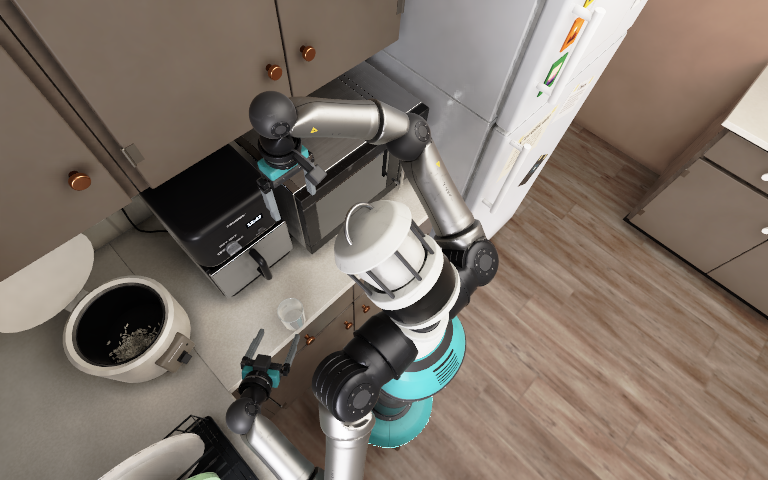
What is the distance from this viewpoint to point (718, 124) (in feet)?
6.682

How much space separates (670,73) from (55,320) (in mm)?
3064

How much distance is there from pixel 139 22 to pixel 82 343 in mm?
790

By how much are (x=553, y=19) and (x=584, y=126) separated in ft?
7.761

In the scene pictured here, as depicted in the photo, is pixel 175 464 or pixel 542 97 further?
pixel 542 97

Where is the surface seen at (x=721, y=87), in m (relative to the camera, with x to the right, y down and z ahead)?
(1.826, -0.825, 2.187)

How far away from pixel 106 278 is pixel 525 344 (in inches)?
73.31

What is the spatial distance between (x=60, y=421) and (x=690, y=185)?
8.704 feet

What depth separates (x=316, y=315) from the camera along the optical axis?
1.215m

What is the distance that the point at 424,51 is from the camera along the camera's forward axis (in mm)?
1143

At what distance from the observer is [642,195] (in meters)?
2.641

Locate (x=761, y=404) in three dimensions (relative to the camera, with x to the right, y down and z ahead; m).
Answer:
(1.900, 0.828, 2.035)

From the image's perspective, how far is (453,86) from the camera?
114.7 cm

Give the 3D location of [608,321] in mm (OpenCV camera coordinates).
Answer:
(1223, 444, 2202)

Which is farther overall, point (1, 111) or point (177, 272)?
point (177, 272)

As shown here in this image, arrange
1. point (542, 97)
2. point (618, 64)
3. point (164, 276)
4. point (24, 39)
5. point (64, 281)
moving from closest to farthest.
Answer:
point (24, 39), point (64, 281), point (542, 97), point (164, 276), point (618, 64)

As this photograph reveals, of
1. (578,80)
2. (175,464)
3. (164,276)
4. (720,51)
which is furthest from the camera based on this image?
(720,51)

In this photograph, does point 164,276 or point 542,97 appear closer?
point 542,97

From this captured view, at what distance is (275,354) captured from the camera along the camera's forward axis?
1196 mm

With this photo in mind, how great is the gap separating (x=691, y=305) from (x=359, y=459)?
7.714ft

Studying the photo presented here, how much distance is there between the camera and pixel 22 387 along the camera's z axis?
1.058 meters

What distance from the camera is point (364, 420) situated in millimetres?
716

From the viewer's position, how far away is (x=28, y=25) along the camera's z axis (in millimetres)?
543
